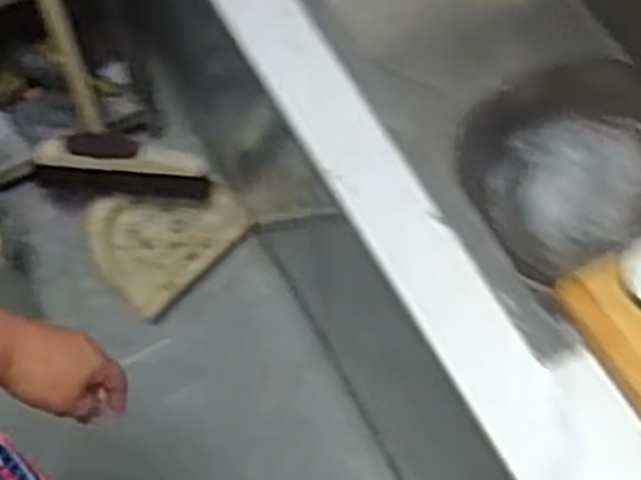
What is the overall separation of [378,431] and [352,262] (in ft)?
0.901

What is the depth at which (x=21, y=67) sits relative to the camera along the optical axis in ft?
5.287

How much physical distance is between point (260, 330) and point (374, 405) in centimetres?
23.2

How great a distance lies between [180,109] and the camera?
1771mm

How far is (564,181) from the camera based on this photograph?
3.116ft

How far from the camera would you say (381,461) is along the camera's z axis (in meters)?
1.454

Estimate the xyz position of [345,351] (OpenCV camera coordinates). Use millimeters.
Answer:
(41, 179, 1530)

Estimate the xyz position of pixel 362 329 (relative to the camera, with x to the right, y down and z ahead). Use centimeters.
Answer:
(6.8, 14.4, 152.7)

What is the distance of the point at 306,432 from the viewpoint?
151.0 cm

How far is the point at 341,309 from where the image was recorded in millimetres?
1550

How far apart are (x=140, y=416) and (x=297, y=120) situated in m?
0.880

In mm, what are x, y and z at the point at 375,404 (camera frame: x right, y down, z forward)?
(86, 258, 1490)

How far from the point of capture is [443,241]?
77.1cm

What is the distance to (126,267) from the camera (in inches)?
63.72

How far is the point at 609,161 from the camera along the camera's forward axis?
0.947 metres

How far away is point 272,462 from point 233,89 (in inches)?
26.19
